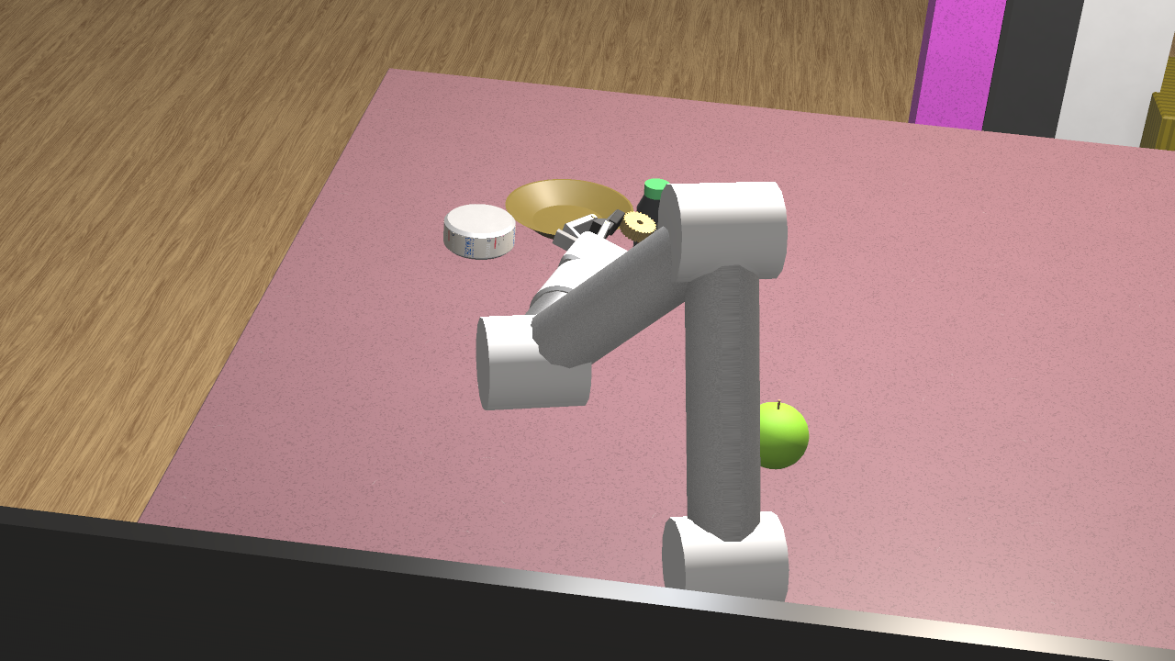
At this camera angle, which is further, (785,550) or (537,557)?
(537,557)

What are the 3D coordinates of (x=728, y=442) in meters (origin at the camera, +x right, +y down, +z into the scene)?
(0.113, 0.090, 1.454)

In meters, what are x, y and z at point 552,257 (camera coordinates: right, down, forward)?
(-0.042, -0.087, 2.154)

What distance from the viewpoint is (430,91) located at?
255.9cm

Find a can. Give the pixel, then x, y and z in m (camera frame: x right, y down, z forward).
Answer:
[479,231], at (-0.126, -0.116, 2.122)

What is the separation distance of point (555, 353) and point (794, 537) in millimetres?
344

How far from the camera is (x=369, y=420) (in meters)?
1.826

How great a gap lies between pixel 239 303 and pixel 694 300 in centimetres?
231.5

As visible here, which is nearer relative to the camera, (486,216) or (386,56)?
(486,216)

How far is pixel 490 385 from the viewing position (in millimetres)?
1504

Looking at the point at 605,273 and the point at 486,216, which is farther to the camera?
the point at 486,216

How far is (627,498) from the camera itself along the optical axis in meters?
1.739

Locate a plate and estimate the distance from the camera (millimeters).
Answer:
(562, 204), 2268 millimeters

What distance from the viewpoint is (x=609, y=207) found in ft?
7.392

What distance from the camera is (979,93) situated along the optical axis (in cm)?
327.7

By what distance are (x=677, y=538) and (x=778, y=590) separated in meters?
0.092

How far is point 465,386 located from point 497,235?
0.288 meters

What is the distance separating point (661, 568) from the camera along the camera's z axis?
1.649 metres

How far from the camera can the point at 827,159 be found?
96.43 inches
